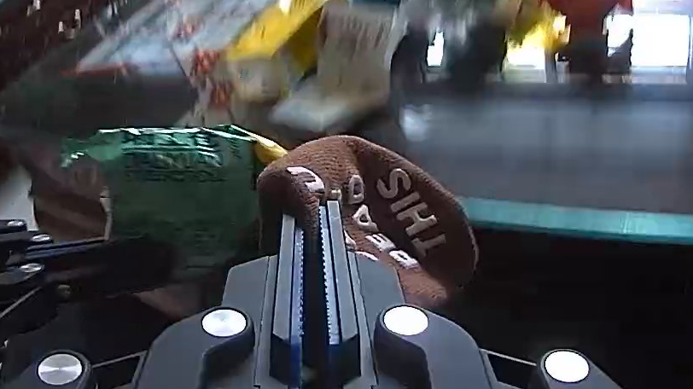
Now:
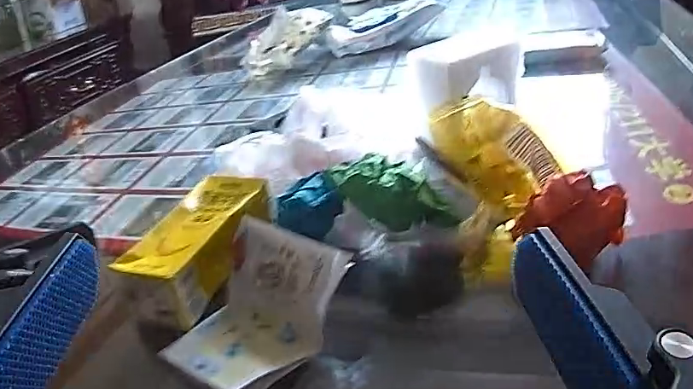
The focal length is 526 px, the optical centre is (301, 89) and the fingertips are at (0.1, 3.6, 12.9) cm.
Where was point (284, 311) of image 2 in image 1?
[360, 71]
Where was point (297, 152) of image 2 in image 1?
out of view
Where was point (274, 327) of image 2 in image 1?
[354, 87]
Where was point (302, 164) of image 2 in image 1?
out of view
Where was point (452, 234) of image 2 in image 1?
[491, 7]
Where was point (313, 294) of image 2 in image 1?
[380, 49]
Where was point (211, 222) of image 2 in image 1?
[301, 13]
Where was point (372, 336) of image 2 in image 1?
[437, 95]
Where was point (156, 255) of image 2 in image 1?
[259, 40]
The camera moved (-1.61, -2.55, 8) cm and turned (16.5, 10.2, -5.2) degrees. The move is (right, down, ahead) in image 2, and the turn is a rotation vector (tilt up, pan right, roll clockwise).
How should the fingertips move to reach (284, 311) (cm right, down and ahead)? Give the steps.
In image 1: (360, 71)
Lens distortion: too large to triangulate
Depth ≈ 24.3 cm
Right of the camera ≈ -0.9 cm
Down from the camera ≈ 11.0 cm
From the fingertips = (right, down, depth) − fingertips = (-0.9, 11.0, 24.3) − (0.1, 3.6, 12.9) = (-1.0, 7.4, 11.4) cm
Is that point where the fingertips would close? no
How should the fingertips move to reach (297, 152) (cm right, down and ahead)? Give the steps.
In image 1: out of view, so can't triangulate
Depth ≈ 35.7 cm
Right of the camera = (x − centre x) × depth / focal length = (297 − 301) × 35.7 / 526 = -0.3 cm
Down from the camera = (y − centre y) × depth / focal length = (152 − 89) × 35.7 / 526 = 4.3 cm
From the fingertips = (right, down, depth) − fingertips = (-0.3, 4.3, 35.7) − (0.1, 3.6, 12.9) = (-0.4, 0.7, 22.8) cm
Is that point where the fingertips would close? no
